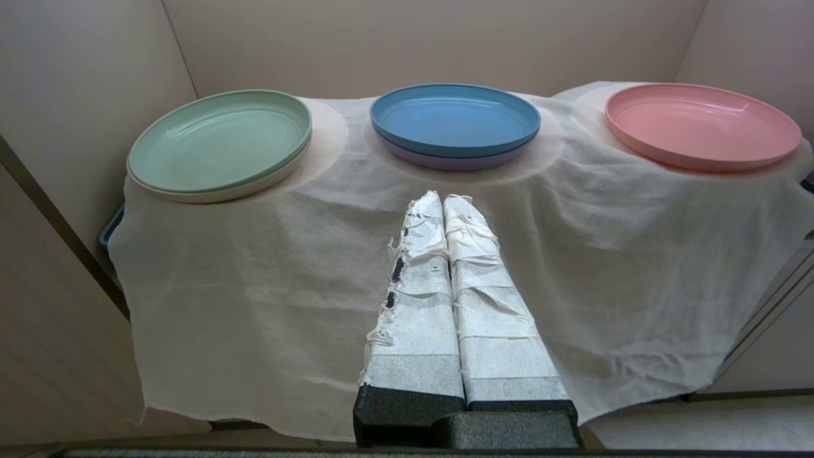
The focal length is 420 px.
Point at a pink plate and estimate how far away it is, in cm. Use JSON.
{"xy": [699, 128], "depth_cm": 49.7}
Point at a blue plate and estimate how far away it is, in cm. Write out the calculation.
Location: (459, 121)
Edges: (372, 121), (540, 121)
Span in the image = 540 − 372 = 168 px
Physical span ≈ 19.4 cm
Depth = focal length × physical span ÷ span in the image = 420 × 19.4 ÷ 168 = 48.5 cm
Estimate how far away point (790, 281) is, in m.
0.509
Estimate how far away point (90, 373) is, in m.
0.546
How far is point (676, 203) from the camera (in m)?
0.424
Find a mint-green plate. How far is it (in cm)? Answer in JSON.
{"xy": [236, 134], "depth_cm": 48.4}
